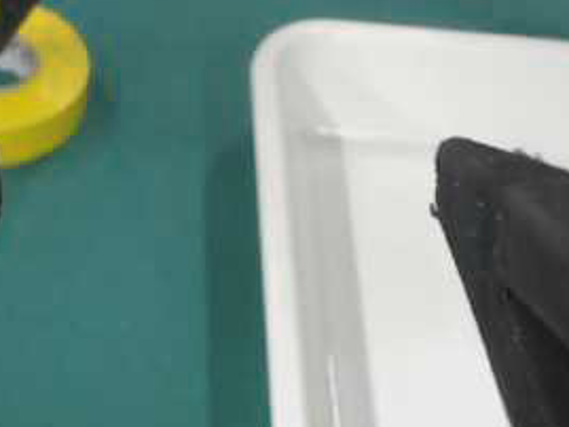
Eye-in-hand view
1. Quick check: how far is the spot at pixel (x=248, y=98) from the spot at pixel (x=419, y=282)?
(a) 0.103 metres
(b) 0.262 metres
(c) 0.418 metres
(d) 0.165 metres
(a)
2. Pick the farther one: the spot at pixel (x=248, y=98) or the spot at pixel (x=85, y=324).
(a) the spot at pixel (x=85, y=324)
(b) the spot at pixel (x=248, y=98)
(b)
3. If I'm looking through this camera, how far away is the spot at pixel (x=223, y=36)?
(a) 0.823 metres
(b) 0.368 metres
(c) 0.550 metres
(c)
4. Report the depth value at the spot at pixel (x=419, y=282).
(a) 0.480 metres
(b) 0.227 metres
(a)
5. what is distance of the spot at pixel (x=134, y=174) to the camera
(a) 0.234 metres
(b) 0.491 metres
(b)
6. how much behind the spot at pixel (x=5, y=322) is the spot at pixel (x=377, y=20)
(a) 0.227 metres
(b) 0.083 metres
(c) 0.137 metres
(c)
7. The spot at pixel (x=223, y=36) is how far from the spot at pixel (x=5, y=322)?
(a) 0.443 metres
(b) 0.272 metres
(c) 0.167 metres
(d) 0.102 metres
(c)
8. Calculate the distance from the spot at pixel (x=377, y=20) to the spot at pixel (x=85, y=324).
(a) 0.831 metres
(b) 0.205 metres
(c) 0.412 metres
(b)
